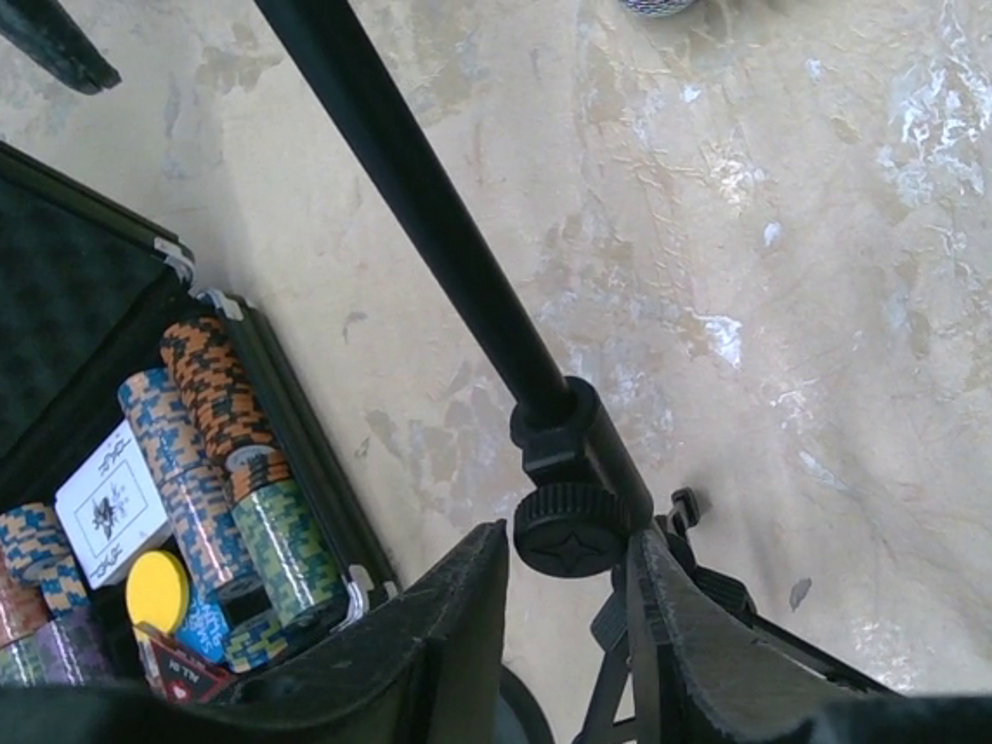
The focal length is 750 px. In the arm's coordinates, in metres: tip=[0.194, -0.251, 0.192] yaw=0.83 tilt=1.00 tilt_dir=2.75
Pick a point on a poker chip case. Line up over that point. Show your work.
Poker chip case: pixel (25, 285)
Where the gripper would land: (566, 544)
Offset right in the picture ≈ -0.379 m
Offset up in the picture ≈ 0.110 m
Picture right, in the arm's axes = (cos(yaw), sin(yaw)) = (cos(0.83), sin(0.83)) = (0.675, 0.738)
Picture up, in the arm's axes = (-sin(yaw), cos(yaw)) = (-0.738, 0.675)
Move = offset right × picture right + offset up × picture up = -0.379 × (0.675, 0.738) + 0.110 × (-0.738, 0.675) = (-0.337, -0.205) m
Target = tip + move = (0.194, -0.251) + (-0.337, -0.205) = (-0.143, -0.456) m
Distance to move = √((-0.337)² + (-0.205)²) = 0.394 m
Lined up to begin with (within 0.02 m)? 0.394 ≥ 0.02, so no
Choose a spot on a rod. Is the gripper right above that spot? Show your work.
Rod: pixel (363, 117)
Where the gripper would land: (566, 544)
Offset right in the picture ≈ 0.000 m
Offset up in the picture ≈ 0.064 m
Picture right, in the arm's axes = (cos(yaw), sin(yaw)) = (cos(0.83), sin(0.83)) = (0.675, 0.738)
Picture up, in the arm's axes = (-sin(yaw), cos(yaw)) = (-0.738, 0.675)
Move = offset right × picture right + offset up × picture up = 0.000 × (0.675, 0.738) + 0.064 × (-0.738, 0.675) = (-0.047, 0.043) m
Target = tip + move = (0.194, -0.251) + (-0.047, 0.043) = (0.147, -0.208) m
Distance to move = √((-0.047)² + 0.043²) = 0.064 m
Lined up (within 0.02 m)? 0.064 ≥ 0.02, so no
